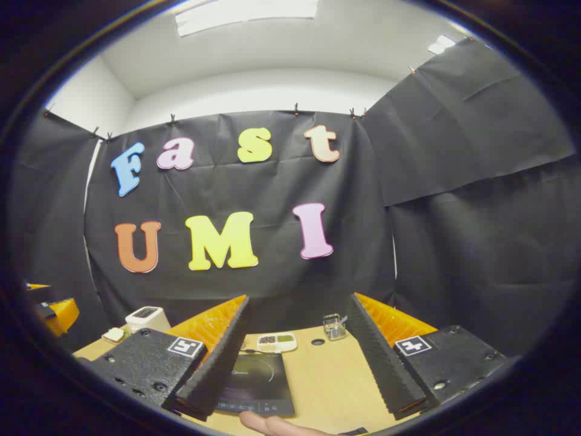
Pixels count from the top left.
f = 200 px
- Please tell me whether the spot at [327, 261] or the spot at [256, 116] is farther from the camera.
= spot at [256, 116]
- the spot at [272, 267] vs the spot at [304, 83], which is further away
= spot at [304, 83]
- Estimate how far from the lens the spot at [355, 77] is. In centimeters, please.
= 153.9
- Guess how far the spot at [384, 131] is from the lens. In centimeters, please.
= 98.1
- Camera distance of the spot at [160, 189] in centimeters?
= 94.3
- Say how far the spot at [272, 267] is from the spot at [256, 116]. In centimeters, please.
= 108.0
